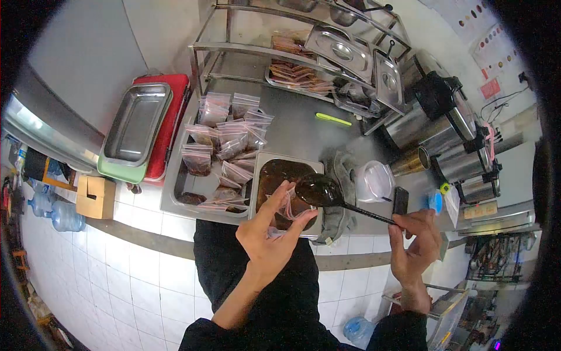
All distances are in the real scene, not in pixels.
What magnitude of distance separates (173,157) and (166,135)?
0.243ft

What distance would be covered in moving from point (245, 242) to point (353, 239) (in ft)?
4.334

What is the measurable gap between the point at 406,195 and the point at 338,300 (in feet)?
3.920

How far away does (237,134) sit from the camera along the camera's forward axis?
1.390 ft

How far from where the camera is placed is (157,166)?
0.413 m

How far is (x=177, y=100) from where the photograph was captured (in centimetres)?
44.1

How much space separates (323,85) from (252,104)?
0.227 metres

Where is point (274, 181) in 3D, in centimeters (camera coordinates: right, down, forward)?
(0.2, 0.1, 37.6)

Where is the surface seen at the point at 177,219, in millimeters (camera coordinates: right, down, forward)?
(-676, 269, 1115)

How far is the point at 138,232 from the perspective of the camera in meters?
1.033

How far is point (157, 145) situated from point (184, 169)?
4.68 inches

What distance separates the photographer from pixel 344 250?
4.251 ft

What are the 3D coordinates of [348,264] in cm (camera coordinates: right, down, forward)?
(63.4, 70.1, 131.8)

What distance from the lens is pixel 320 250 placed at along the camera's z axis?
4.070ft

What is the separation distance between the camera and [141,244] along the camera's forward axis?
1.036 m

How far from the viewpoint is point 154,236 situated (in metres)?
1.061

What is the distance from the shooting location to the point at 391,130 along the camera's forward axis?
1.796ft
